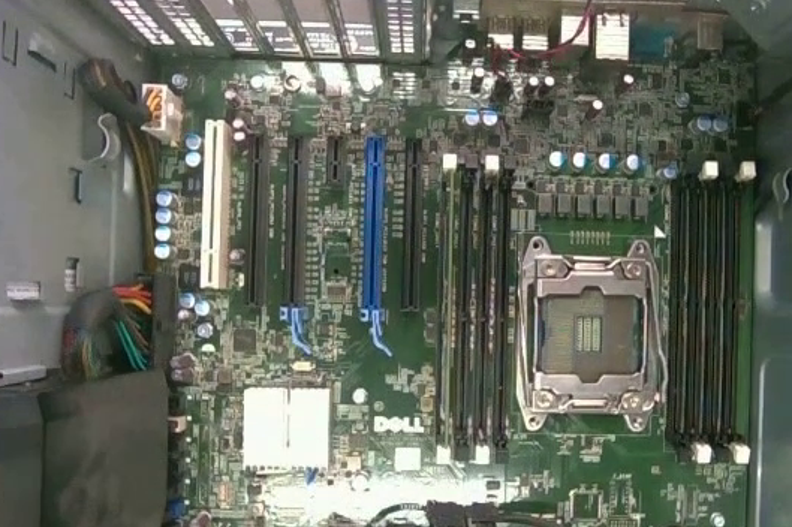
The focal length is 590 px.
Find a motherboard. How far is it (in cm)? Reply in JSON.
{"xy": [463, 277], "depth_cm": 31.8}
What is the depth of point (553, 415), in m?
0.320
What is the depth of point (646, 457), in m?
0.321
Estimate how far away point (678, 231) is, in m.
0.321
